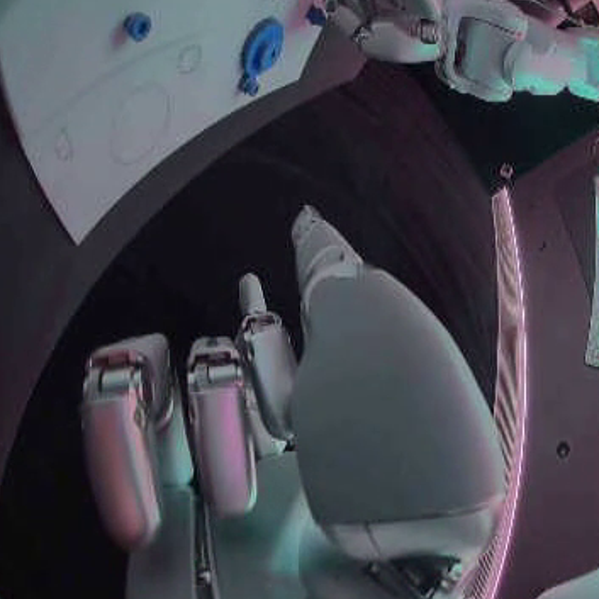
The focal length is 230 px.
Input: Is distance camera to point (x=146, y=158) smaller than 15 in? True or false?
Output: True
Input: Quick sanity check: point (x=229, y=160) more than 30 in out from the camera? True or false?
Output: False
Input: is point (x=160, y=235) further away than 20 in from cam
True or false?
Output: False
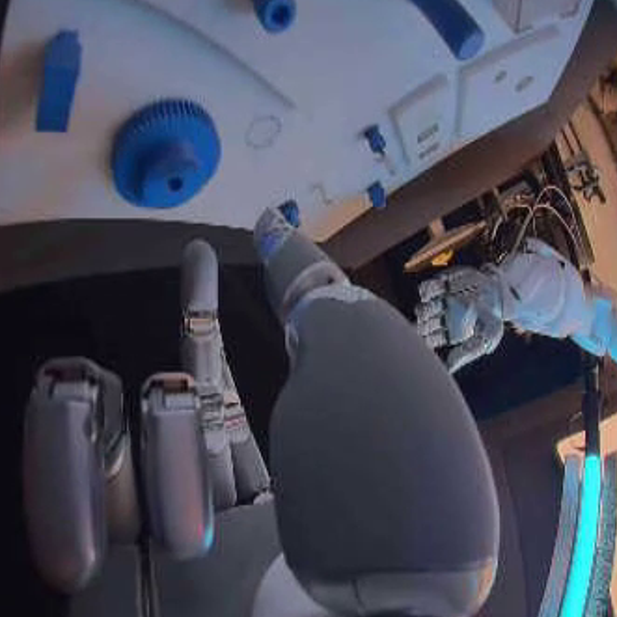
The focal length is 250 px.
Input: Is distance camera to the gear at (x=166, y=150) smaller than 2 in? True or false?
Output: False
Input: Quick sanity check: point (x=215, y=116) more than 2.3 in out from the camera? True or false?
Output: True
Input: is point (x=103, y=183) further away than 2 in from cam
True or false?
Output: True
